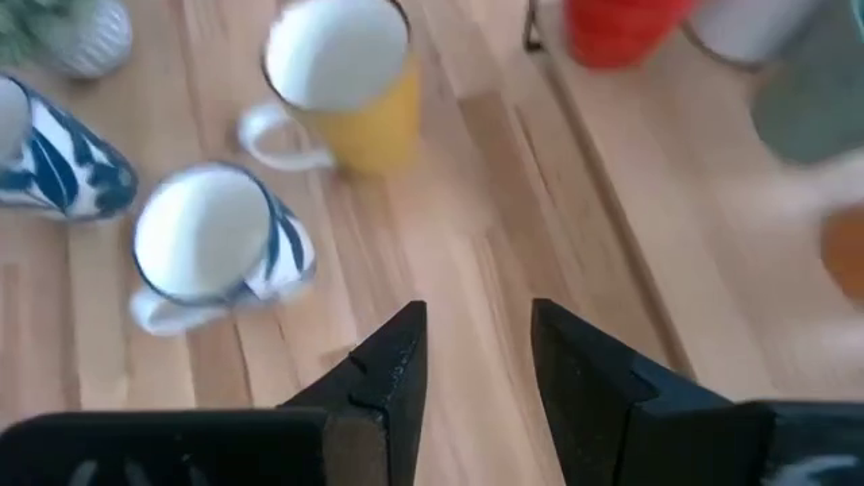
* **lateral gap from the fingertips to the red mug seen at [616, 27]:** right 9.8 centimetres
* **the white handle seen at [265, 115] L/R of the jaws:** left
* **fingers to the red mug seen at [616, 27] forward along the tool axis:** 20.3 centimetres
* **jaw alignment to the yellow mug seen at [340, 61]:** left 7.5 centimetres and up 6.7 centimetres
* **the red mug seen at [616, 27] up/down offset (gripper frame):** up 8.7 centimetres
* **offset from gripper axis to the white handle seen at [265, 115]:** left 16.6 centimetres and up 2.7 centimetres
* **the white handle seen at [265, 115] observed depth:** 38.4 centimetres
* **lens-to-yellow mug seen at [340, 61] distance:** 27.9 centimetres
